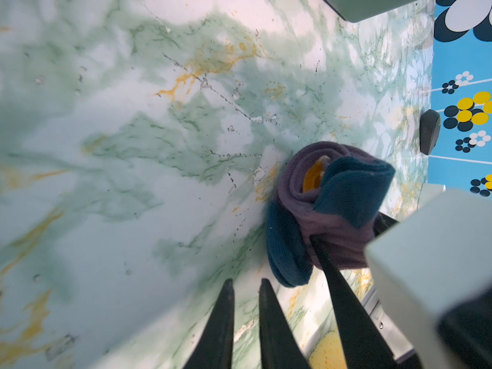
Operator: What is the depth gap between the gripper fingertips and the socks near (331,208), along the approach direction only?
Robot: 0.037 m.
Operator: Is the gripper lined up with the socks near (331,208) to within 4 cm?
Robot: No.
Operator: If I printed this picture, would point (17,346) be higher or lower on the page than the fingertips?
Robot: Lower.
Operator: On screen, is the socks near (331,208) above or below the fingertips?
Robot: Above.
